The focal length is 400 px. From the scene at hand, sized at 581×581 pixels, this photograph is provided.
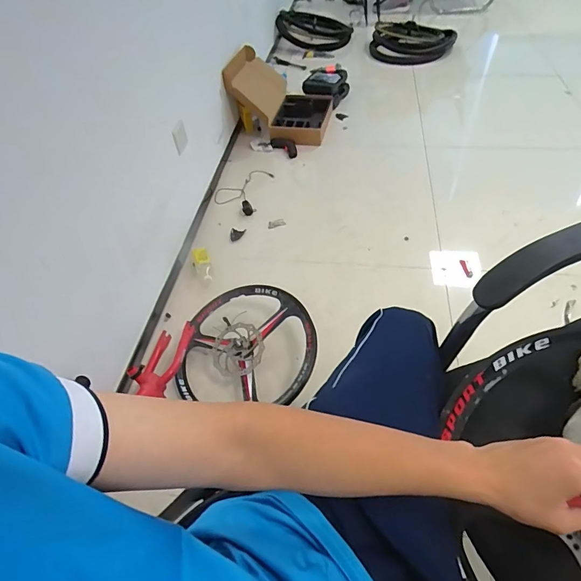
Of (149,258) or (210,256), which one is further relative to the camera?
(210,256)

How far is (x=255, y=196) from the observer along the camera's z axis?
1.738 metres

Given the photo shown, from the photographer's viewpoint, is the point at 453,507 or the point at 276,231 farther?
the point at 276,231

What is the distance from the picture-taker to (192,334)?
1.199 meters

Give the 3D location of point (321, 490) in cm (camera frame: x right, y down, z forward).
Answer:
(2.7, 17.7, 35.1)

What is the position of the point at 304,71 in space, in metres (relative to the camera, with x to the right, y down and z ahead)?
(0.092, -1.416, 2.556)

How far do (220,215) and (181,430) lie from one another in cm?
140.6

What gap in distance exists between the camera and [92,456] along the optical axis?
248mm

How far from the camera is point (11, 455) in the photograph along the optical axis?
20.6 cm

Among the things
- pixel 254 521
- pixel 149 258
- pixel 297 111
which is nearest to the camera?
pixel 254 521

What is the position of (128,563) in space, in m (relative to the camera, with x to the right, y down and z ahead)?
(-0.103, 0.172, 0.249)

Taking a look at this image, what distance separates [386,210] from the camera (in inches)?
63.83

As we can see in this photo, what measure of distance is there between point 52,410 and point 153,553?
12.3 cm

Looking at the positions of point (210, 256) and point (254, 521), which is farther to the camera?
point (210, 256)

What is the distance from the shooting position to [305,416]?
0.349m

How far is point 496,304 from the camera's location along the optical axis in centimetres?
49.8

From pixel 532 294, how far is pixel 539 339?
0.903m

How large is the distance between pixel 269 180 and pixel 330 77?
856mm

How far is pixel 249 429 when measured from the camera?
330mm

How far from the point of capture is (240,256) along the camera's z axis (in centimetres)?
147.9

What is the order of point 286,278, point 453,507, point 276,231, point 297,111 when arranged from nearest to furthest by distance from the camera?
point 453,507 < point 286,278 < point 276,231 < point 297,111

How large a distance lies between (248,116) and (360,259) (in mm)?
1080

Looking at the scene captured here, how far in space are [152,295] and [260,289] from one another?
313mm
